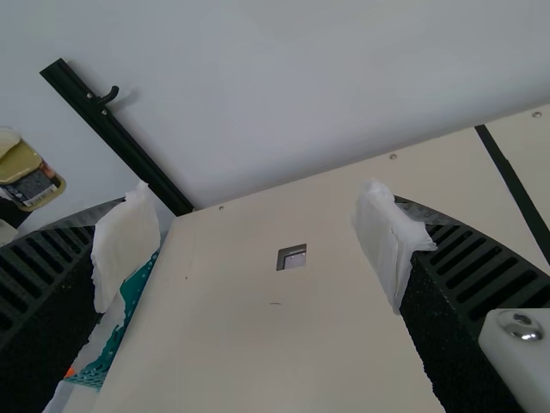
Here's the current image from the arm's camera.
### Work out how far point (284,316) is from the camera's viewpoint. Use centimetres. Leave out the unit.
58

### Which object has the greater depth, point (142,21) or point (276,350)?
point (142,21)

### Range to point (344,224)? Use centimetres. Leave out the unit.
65

### depth from camera for point (253,98)
Use centimetres. Leave out the unit.
73

### Could you estimate how far point (281,293) is from the camera? Use centimetres. Leave out the unit.
61

### From the camera, how far is point (335,106)? Use centimetres. Leave out the unit.
72

